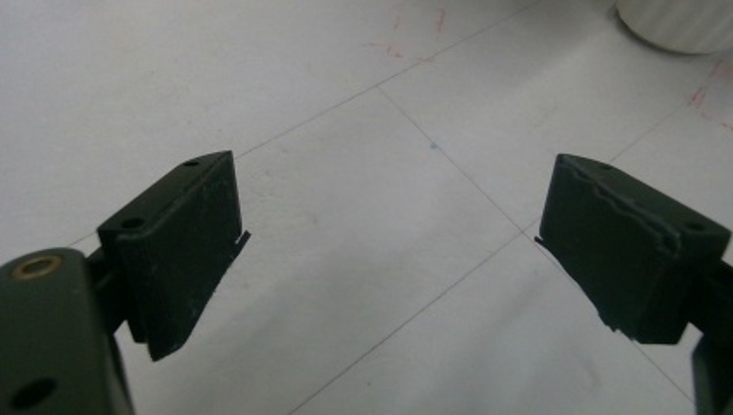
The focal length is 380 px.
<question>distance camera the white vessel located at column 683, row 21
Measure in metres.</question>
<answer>around 0.172 metres</answer>
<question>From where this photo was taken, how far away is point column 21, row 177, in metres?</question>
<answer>around 0.148 metres</answer>
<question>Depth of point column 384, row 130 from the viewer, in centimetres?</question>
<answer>around 16.4 centimetres</answer>
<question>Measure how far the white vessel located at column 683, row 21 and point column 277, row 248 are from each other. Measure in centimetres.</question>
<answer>around 20.9 centimetres</answer>
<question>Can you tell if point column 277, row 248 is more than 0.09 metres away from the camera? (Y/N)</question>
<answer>Y</answer>
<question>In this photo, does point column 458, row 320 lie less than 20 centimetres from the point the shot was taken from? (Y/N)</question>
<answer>Y</answer>
